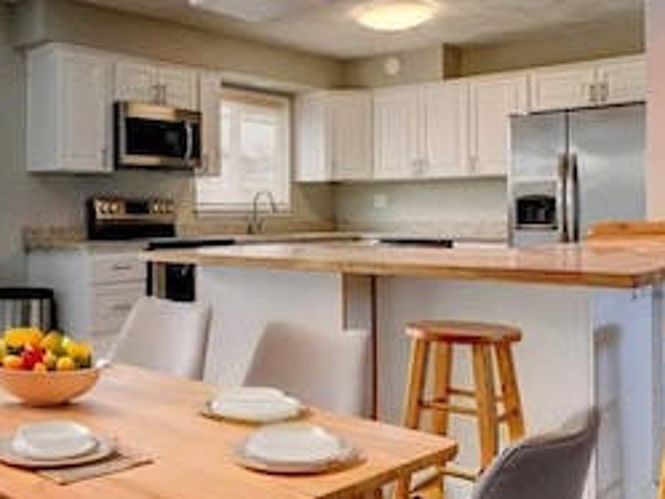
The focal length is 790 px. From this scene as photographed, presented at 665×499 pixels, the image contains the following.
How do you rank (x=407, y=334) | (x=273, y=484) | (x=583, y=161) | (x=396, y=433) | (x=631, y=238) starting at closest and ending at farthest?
(x=273, y=484), (x=396, y=433), (x=407, y=334), (x=631, y=238), (x=583, y=161)

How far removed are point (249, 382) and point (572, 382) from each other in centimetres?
110

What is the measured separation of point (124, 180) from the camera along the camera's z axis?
5486 mm

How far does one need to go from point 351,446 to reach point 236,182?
5.31 meters

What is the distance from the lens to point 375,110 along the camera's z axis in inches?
270

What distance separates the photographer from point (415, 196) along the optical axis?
713cm

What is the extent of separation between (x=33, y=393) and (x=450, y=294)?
1.64m

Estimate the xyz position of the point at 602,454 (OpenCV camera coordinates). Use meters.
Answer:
(0.81, 0.64, 2.81)

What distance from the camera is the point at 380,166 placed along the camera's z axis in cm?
683

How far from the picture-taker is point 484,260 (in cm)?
275

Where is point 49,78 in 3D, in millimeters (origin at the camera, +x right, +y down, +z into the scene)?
(-1783, -1079, 4711)

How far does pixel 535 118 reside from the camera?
5.44 metres

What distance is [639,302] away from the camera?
310 cm

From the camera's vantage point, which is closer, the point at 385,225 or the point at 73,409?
the point at 73,409

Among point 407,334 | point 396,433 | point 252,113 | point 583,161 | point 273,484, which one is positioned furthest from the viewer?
point 252,113

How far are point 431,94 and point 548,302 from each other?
4032mm

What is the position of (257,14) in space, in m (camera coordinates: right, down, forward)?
(-0.35, -1.06, 3.53)

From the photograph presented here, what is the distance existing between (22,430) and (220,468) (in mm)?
404

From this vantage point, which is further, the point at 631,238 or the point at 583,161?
the point at 583,161

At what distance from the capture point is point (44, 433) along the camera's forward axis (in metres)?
1.47

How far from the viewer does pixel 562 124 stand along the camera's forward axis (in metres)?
5.32

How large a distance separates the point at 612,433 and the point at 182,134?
3.45 m

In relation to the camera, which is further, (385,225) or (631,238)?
(385,225)
